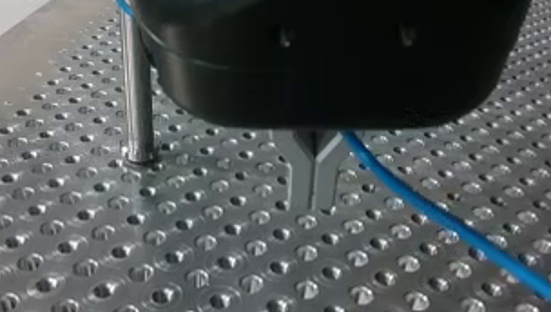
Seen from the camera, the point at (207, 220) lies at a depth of 0.228m.
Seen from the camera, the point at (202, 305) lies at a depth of 0.188m.
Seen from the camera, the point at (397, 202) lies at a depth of 0.252m.
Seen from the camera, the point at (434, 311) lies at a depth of 0.196m.
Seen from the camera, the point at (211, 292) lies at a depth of 0.194m.
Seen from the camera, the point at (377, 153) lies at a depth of 0.288m.
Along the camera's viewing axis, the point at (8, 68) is 0.338m out.
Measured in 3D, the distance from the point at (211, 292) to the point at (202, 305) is 0.007m.
